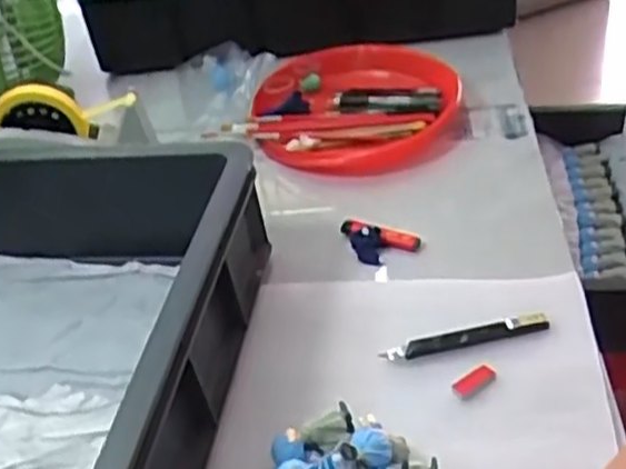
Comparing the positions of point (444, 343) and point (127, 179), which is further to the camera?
point (127, 179)

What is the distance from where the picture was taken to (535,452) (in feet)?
1.827

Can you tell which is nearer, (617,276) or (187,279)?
(187,279)

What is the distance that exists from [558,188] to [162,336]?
684mm

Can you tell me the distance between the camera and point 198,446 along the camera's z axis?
22.58 inches

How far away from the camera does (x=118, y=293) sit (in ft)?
2.468

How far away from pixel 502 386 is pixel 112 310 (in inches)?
14.15

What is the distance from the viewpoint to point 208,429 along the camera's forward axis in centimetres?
58.8

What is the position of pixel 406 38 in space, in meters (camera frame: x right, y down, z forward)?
(0.122, -0.256, 1.024)

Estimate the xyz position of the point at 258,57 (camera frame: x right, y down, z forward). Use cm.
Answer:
(-6.9, -22.6, 100.8)

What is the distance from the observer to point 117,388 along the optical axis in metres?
0.641

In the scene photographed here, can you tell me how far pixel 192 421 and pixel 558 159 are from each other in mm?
721

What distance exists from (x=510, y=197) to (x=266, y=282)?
26.5 centimetres

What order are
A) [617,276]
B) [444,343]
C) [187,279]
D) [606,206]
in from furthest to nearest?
[606,206] → [617,276] → [444,343] → [187,279]

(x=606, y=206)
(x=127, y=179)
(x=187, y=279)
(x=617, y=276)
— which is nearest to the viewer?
(x=187, y=279)

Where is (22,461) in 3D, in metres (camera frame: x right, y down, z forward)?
(-0.218, 0.171, 0.603)

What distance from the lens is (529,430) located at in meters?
0.570

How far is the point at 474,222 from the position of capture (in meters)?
0.801

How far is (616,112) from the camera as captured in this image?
3.636 ft

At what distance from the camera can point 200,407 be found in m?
0.579

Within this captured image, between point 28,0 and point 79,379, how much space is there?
529 mm

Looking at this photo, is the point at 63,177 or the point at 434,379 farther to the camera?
the point at 63,177

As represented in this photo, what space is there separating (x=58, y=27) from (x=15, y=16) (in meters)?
0.050
